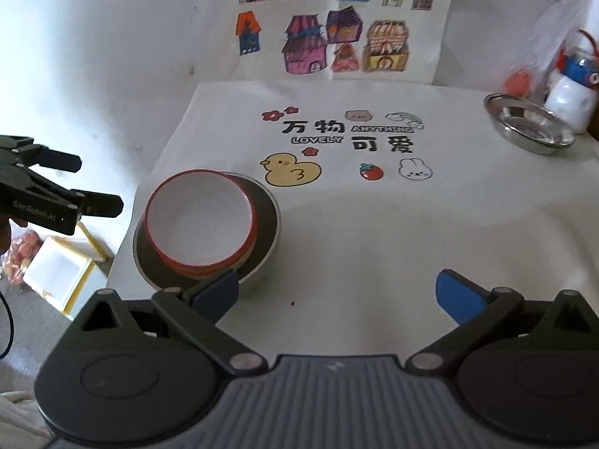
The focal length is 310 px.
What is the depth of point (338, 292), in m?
0.250
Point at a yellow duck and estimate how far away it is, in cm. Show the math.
Position in the image: (286, 171)
Edges: (266, 169), (321, 169)
Size in the image = 321 - 266 = 55 px
Real size ≈ 6.4 cm
Distance from the camera = focal length * real size / size in the image = 310 * 6.4 / 55 = 36.1 cm
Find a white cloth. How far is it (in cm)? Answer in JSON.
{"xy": [501, 215], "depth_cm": 31.3}
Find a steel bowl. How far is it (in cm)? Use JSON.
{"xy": [526, 124], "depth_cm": 44.7}
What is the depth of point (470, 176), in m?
0.359
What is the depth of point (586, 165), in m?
0.389
